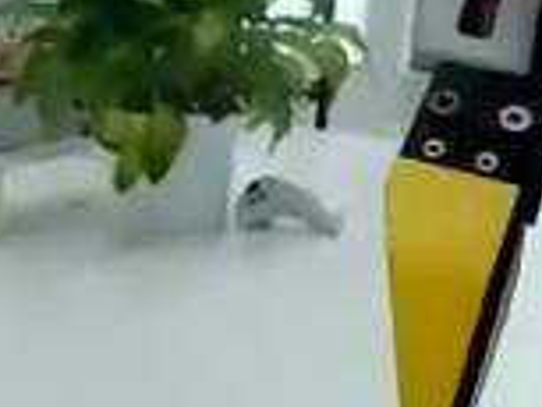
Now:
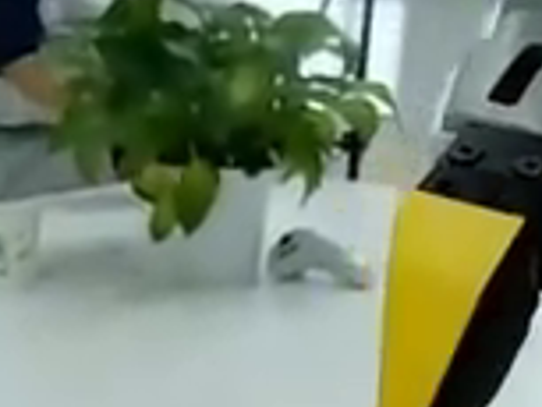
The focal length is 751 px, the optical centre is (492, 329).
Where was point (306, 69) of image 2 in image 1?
[273, 11]
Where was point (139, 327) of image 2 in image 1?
[105, 280]
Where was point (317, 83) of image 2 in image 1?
[284, 24]
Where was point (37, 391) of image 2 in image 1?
[0, 349]
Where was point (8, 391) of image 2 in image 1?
out of view
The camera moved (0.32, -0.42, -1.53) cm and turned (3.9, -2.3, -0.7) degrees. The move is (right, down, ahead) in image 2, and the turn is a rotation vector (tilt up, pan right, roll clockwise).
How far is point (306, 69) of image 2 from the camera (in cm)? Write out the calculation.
In image 1: (273, 11)
Lens distortion: too large to triangulate
Estimated depth ~ 71.8 cm
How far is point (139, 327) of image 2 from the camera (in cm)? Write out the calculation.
In image 1: (105, 280)
Lens distortion: too large to triangulate
Estimated depth ~ 60.8 cm
